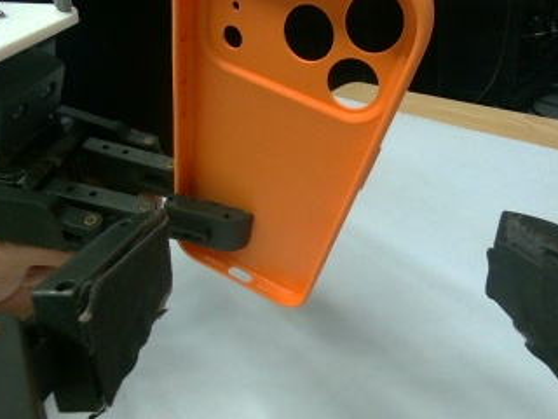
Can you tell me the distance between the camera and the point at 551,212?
1.019 ft

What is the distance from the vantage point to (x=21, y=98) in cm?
15.0

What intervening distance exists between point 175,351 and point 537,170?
367 millimetres

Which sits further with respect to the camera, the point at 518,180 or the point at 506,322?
the point at 518,180

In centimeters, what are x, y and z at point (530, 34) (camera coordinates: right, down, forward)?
(98.0, -68.2, 143.1)

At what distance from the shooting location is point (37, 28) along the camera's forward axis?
142 mm

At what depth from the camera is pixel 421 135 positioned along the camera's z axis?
456 mm

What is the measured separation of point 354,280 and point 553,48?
5.786 feet

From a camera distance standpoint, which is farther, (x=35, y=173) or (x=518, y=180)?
(x=518, y=180)

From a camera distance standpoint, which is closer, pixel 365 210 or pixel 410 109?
pixel 365 210

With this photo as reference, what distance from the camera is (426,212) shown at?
34.8 centimetres

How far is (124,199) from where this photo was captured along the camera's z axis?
0.17m

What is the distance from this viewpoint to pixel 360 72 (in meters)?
1.55

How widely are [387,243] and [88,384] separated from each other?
29.3cm

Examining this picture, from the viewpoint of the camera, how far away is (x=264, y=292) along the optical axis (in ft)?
0.65

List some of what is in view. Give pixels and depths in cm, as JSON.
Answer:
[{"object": "case", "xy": [288, 138], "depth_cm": 13.9}]

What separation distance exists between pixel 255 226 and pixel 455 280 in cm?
18.3

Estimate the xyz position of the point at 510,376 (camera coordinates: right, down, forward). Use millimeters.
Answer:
(138, 99, 220)
